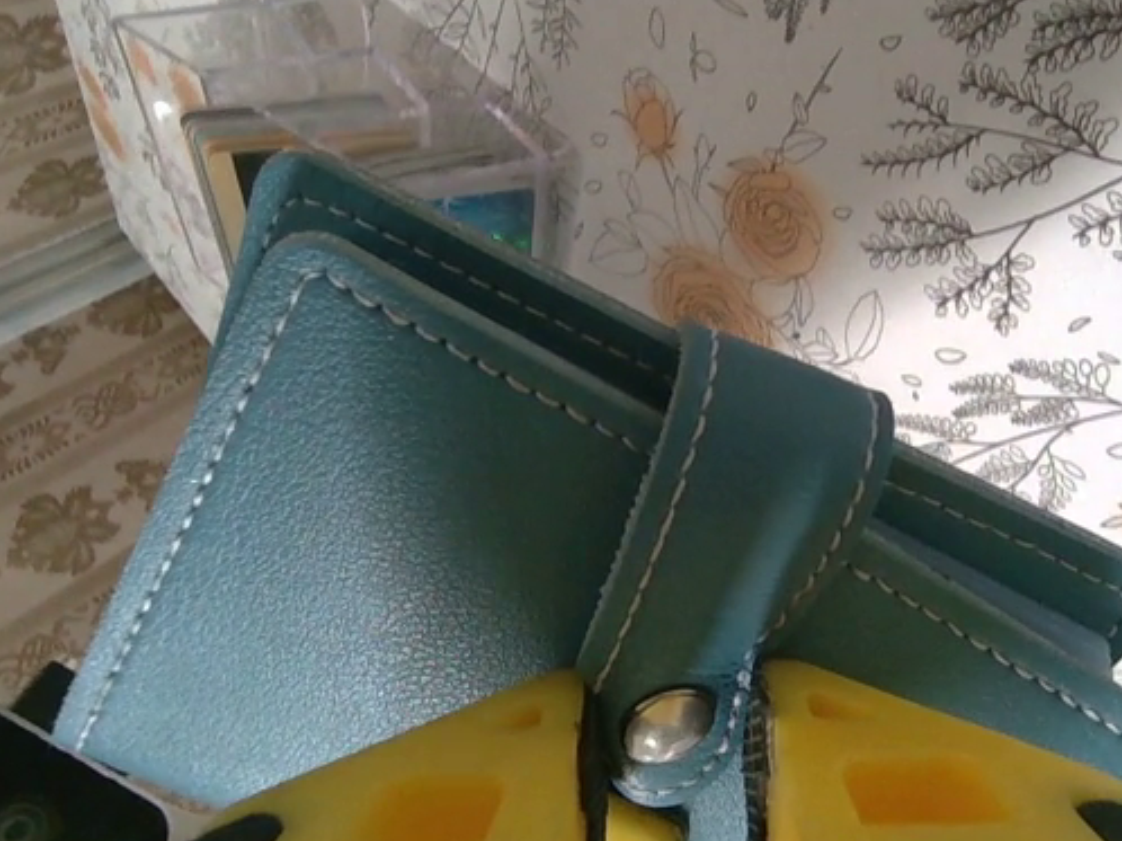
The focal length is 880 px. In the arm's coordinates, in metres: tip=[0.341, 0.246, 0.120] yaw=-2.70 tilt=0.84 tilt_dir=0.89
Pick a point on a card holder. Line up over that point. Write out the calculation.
Card holder: pixel (408, 569)
Spot straight below the gripper: (1113, 263)
Offset right in the image ≈ -0.021 m
Offset up in the image ≈ 0.018 m, after correcting for the viewing angle (in raw pixels, the point is below the landing spot)
Image right, in the arm's axes = (cos(yaw), sin(yaw)) = (cos(-2.70), sin(-2.70)) = (-0.904, -0.427)
Image up, in the arm's axes = (-sin(yaw), cos(yaw)) = (0.427, -0.904)
Move = offset right * image right + offset up * image up = -0.021 * (-0.904, -0.427) + 0.018 * (0.427, -0.904) = (0.027, -0.007) m
Goal = tip + move = (0.341, 0.246) + (0.027, -0.007) = (0.368, 0.239) m
Length of the move = sqrt(0.027^2 + (-0.007)^2) = 0.028 m
Lined up before the move (within 0.02 m)? 0.028 >= 0.02, so no
